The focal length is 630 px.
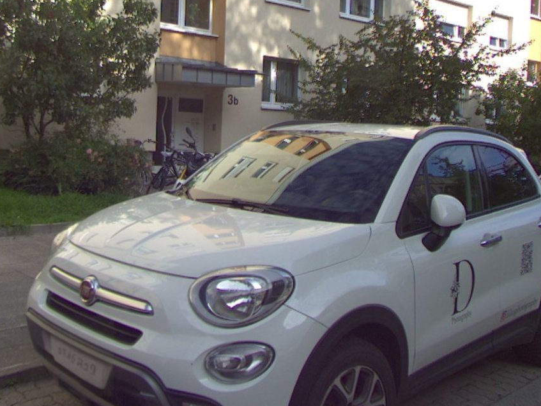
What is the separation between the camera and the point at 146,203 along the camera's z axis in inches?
133

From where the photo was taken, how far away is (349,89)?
1520 cm

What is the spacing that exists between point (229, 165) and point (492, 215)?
1.59m

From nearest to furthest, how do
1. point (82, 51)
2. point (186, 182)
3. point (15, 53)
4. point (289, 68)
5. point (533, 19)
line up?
point (186, 182)
point (15, 53)
point (82, 51)
point (289, 68)
point (533, 19)

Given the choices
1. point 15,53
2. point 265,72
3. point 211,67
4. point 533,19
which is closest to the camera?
point 15,53

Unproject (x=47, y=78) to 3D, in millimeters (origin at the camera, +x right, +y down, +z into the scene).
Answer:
(-3262, -1746, 8864)

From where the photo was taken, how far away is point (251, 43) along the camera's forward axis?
53.6ft

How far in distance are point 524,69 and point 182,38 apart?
16.7 m

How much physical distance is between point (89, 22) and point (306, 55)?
803 cm

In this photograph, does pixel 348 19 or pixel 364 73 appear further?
pixel 348 19

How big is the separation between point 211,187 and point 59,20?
6595 mm

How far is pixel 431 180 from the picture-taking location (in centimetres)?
333

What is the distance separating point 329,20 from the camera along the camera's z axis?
18393 millimetres

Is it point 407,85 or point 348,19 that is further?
point 348,19

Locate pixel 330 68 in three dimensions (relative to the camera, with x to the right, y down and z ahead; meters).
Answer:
(1.57, -3.47, 17.24)

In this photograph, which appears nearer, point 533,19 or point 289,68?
point 289,68

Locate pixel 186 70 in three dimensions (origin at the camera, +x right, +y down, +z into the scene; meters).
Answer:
(-1.86, -2.79, 13.71)

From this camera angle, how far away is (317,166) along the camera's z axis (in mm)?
4779

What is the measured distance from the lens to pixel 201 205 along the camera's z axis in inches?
127

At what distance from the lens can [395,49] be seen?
16619 mm

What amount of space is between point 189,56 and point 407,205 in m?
12.9

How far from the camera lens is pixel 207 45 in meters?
15.8

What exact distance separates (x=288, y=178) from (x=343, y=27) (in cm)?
1486
